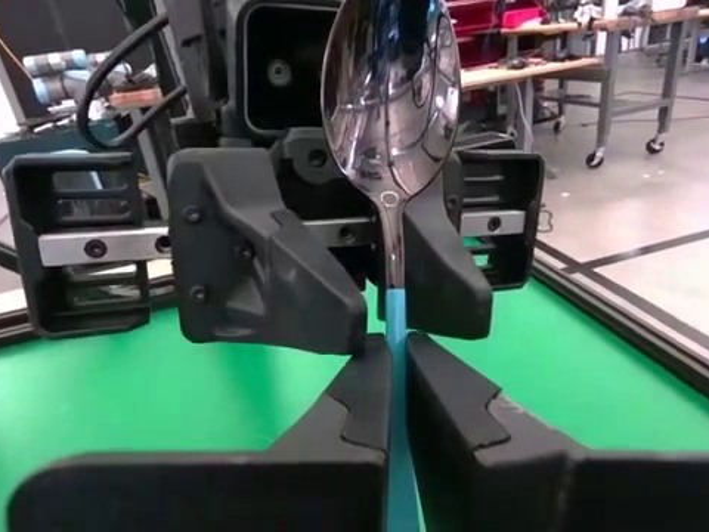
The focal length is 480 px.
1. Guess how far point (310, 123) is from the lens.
0.185 metres
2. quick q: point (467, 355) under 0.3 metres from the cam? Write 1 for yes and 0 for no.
0
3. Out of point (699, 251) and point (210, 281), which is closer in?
point (210, 281)
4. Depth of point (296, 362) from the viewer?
0.491 metres
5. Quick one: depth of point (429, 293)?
0.123 metres
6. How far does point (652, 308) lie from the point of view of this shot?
1.957 metres
